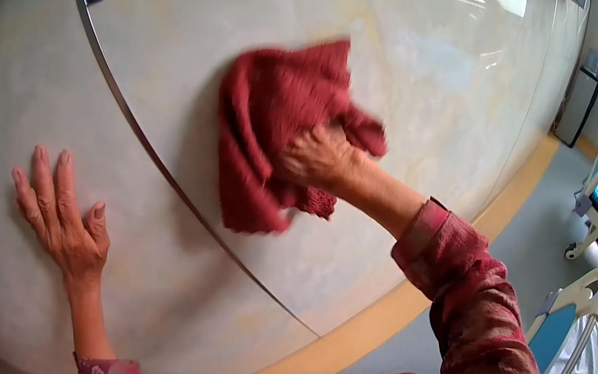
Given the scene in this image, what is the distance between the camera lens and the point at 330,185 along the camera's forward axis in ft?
0.865

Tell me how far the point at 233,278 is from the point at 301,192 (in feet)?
0.603

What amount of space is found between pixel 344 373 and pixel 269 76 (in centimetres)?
128.1

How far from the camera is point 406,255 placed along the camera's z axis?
27.0 cm

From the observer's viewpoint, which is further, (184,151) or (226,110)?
(184,151)

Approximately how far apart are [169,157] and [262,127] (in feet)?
0.308

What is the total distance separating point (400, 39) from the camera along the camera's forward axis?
24.4cm

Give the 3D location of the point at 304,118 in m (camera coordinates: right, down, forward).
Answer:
(0.005, -0.062, 0.223)

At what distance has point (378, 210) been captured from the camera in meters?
0.263

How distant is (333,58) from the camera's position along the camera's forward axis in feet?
0.669

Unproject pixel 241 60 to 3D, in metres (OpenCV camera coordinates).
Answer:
(-0.048, -0.100, 0.182)

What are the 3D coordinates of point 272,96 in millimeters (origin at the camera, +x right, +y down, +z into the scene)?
(-23, -75, 201)

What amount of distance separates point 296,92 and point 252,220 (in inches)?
5.01

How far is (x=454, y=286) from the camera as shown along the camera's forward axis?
0.214 m

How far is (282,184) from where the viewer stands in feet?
1.007

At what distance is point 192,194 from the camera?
257 mm

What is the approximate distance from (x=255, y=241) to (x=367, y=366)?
108.3cm

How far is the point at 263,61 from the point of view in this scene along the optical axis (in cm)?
18.3

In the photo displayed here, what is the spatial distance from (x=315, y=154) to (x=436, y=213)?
5.76 inches
